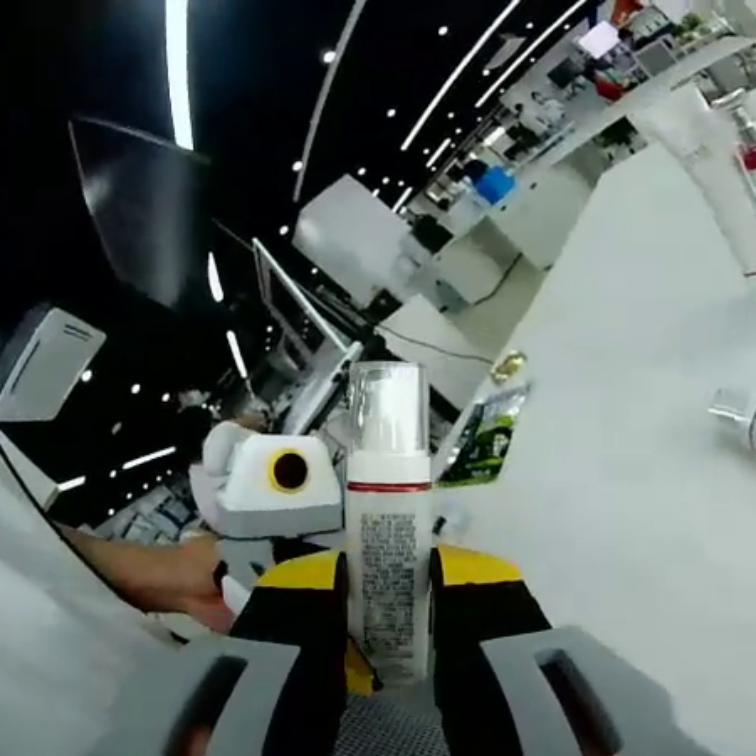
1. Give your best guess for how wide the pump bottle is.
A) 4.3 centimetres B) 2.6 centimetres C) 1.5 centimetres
B
